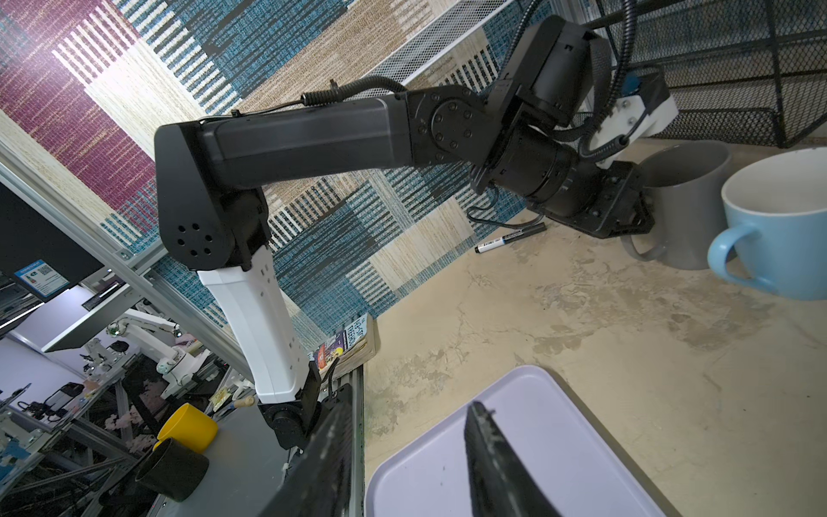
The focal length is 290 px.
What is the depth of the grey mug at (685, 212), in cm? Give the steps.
Real size ≈ 13.7 cm
Edge pixels: (685, 142), (686, 269)
Apparent size = sqrt((686 - 685)^2 + (269 - 142)^2) = 127 px
Depth = focal length * real size / apparent size = 290 * 13.7 / 127 = 31.3 cm
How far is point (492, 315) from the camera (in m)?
0.475
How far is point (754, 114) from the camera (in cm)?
39.8
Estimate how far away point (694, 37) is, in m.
0.434
